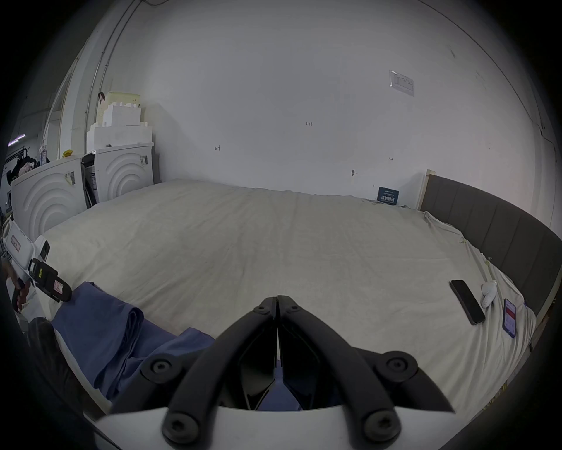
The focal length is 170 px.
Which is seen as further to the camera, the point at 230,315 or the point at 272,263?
the point at 272,263

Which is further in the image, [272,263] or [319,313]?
[272,263]

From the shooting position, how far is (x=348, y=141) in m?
0.975

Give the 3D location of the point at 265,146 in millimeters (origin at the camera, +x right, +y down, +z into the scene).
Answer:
(-105, -544, 1058)

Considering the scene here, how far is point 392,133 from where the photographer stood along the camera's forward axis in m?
0.889

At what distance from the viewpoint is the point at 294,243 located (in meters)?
0.451

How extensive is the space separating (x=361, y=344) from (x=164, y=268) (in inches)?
15.70

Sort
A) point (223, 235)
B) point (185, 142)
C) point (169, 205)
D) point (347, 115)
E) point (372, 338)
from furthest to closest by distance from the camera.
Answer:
1. point (185, 142)
2. point (347, 115)
3. point (169, 205)
4. point (223, 235)
5. point (372, 338)

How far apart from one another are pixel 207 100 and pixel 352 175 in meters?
1.217

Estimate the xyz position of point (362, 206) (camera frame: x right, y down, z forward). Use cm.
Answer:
(45.2, -10.5, 85.4)

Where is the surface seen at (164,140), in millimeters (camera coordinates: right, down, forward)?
(-1026, -742, 1101)

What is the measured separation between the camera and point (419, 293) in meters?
0.278

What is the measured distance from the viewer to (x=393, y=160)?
3.165ft

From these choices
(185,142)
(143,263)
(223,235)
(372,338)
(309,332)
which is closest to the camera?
(309,332)

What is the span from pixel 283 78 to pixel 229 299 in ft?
4.174

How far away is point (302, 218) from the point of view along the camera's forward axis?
24.23 inches

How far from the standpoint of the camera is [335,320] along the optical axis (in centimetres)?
23.7

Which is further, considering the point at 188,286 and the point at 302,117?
the point at 302,117

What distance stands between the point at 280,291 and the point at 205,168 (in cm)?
119.5

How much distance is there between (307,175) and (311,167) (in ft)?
0.208

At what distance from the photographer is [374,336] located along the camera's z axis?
8.01 inches

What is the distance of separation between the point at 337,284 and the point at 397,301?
14.0 cm

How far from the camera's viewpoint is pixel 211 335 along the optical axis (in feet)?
0.632
